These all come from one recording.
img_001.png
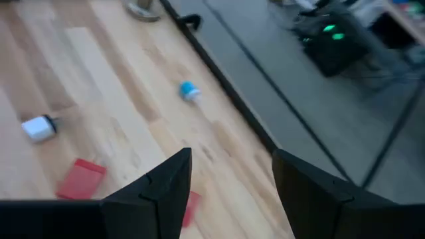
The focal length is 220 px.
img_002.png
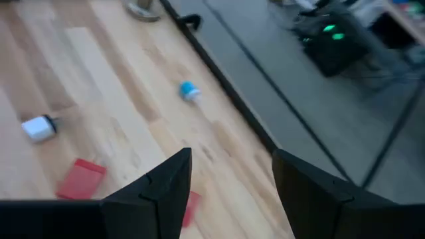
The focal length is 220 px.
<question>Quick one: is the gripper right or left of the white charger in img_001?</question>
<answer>right</answer>
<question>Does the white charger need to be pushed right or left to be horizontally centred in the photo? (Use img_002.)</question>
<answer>right</answer>
